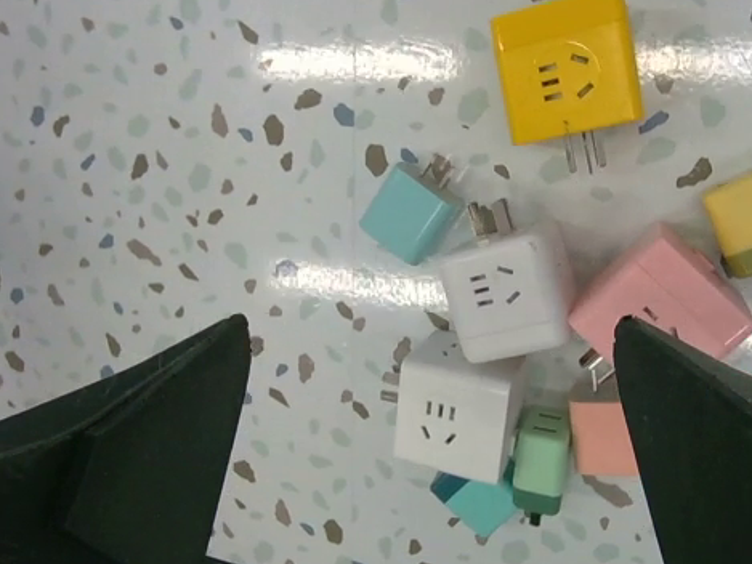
[request] Which is horizontally closer to the image's right edge, the yellow cube at pixel column 563, row 52 or the teal cube at pixel column 411, row 215?
[reply] The yellow cube.
[request] In a Ken Burns effect going from the teal cube at pixel column 411, row 215 to the yellow cube at pixel column 563, row 52, does the view drift left or right?
[reply] Right.
